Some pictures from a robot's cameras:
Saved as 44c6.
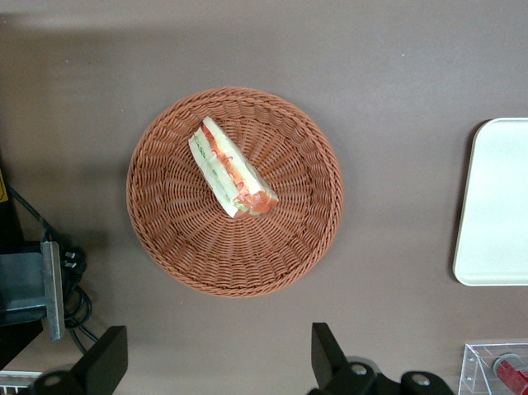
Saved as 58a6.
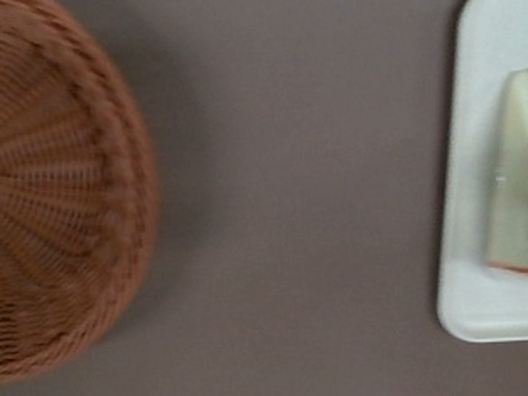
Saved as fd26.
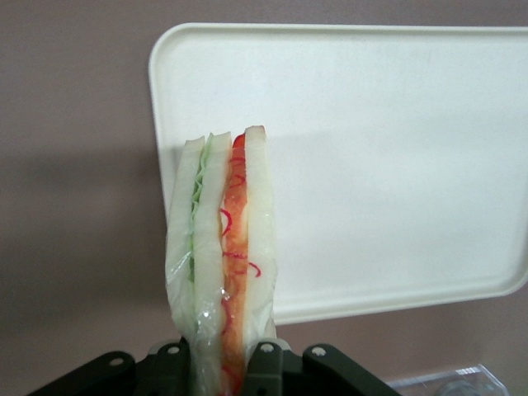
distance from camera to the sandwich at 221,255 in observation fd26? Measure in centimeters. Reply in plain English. 12.5 centimetres.
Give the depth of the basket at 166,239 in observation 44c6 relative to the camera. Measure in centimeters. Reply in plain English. That's 47.0 centimetres.
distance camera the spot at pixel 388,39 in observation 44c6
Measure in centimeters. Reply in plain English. Around 43.1 centimetres.
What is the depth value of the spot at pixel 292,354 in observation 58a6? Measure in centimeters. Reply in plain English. Depth: 51.4 centimetres.
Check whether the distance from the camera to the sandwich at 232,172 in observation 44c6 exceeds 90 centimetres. No.
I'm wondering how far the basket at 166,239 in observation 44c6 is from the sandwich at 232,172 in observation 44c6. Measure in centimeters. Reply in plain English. Straight line: 17.3 centimetres.
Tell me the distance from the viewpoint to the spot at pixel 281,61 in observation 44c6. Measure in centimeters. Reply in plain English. Roughly 43.8 centimetres from the viewpoint.
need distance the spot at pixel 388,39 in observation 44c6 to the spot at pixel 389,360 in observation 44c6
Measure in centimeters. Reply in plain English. Somewhere around 52.2 centimetres.
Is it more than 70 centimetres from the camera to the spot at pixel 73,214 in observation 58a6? No.
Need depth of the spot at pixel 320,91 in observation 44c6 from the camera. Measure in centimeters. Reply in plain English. Depth: 44.8 centimetres.
